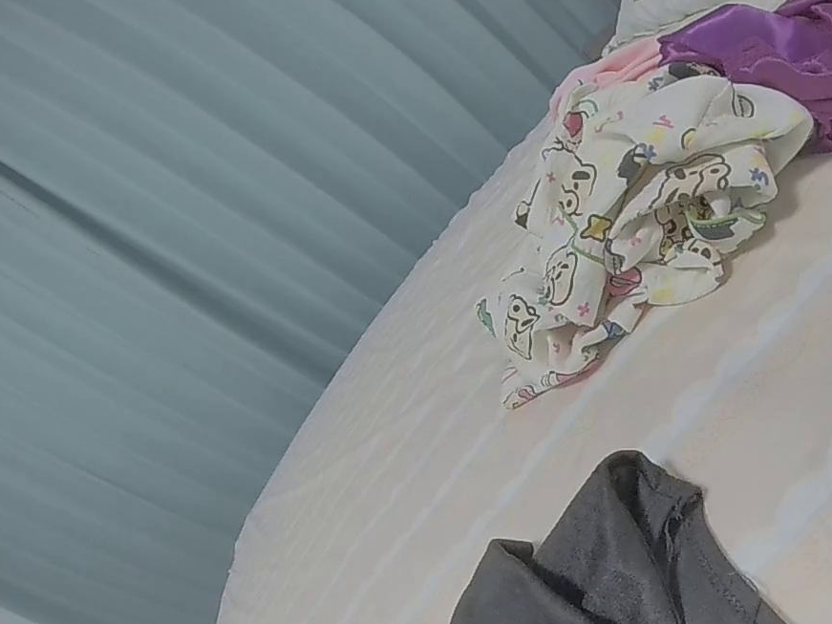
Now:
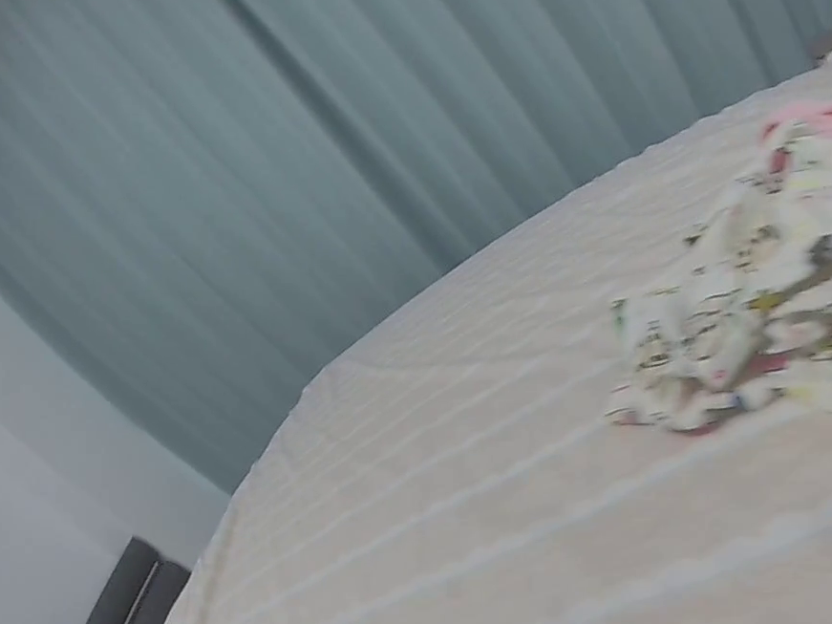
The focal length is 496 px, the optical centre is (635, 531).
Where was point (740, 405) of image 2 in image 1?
[615, 332]
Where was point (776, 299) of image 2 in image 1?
[606, 221]
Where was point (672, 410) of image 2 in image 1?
[556, 364]
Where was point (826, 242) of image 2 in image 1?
[630, 154]
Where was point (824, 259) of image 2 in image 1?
[633, 166]
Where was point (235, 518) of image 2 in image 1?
out of view
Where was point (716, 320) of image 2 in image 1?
[563, 263]
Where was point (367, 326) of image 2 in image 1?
[275, 464]
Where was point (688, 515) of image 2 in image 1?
[603, 439]
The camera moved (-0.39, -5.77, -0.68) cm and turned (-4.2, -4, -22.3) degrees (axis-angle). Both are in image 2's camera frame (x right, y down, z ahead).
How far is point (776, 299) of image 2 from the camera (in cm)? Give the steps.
Match in image 1: (606, 221)
Lens distortion: too large to triangulate
Estimated depth ~ 23.9 cm
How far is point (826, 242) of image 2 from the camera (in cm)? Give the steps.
Match in image 1: (630, 154)
Lens distortion: too large to triangulate
Estimated depth ~ 22.0 cm
